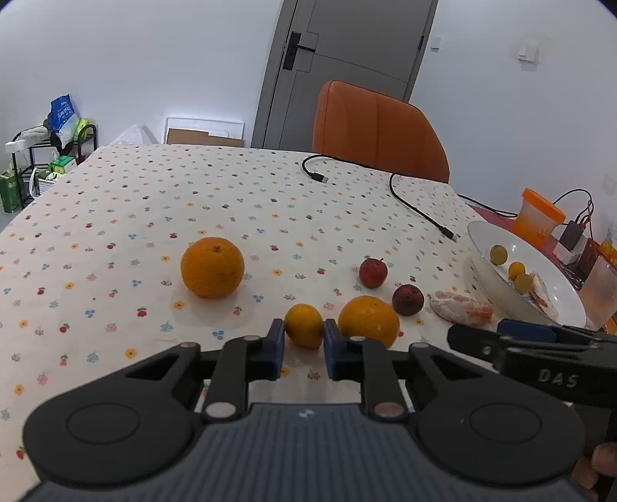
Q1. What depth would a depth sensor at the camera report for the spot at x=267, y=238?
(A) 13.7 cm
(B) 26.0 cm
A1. (B) 26.0 cm

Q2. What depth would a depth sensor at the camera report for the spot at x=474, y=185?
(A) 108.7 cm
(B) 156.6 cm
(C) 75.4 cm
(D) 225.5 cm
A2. (A) 108.7 cm

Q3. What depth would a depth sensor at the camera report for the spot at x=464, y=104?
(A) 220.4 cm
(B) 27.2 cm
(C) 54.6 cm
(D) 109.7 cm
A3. (D) 109.7 cm

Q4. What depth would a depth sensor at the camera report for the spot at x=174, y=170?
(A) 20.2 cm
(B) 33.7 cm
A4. (B) 33.7 cm

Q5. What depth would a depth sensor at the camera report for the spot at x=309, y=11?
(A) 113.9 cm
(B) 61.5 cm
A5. (A) 113.9 cm

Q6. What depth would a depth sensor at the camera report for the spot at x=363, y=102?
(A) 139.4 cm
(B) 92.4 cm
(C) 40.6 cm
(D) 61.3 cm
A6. (D) 61.3 cm

